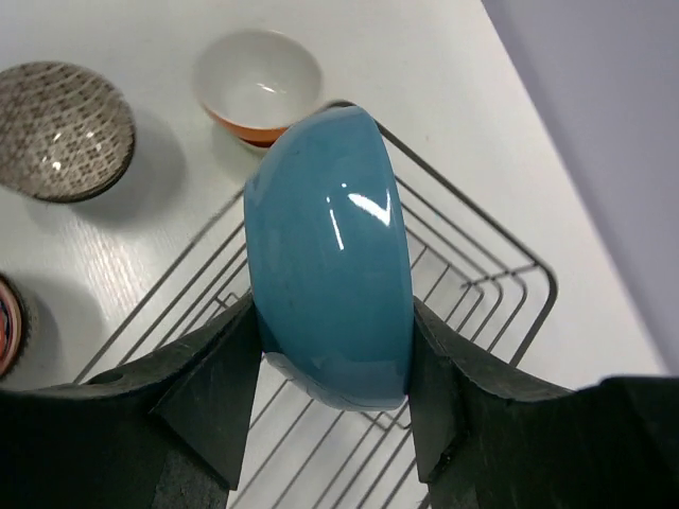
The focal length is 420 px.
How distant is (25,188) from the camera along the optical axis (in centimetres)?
32.3

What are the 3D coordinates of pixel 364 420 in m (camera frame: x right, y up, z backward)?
(0.016, -0.166, -0.411)

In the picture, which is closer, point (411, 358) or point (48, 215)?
point (411, 358)

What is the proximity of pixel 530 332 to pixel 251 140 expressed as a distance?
296 millimetres

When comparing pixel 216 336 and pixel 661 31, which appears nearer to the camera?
pixel 216 336

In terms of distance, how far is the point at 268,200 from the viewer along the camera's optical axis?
0.420 feet

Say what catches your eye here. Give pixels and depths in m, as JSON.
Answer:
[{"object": "rack", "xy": [488, 287], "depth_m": 0.457}, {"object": "blue bowl", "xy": [330, 256], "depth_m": 0.117}]

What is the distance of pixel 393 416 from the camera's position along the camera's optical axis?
416 millimetres

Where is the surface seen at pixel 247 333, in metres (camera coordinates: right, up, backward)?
(-0.030, -0.025, -0.126)

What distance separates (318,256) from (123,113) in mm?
316

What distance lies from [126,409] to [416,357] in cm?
7.5

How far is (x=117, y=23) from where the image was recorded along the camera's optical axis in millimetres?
429

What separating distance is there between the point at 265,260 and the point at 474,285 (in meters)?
0.365

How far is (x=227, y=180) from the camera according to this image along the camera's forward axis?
16.75 inches

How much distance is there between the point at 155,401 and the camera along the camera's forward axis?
6.9 centimetres

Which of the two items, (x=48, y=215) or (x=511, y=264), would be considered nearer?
(x=48, y=215)

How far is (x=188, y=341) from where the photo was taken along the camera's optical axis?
99 mm

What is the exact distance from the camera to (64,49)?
16.38 inches
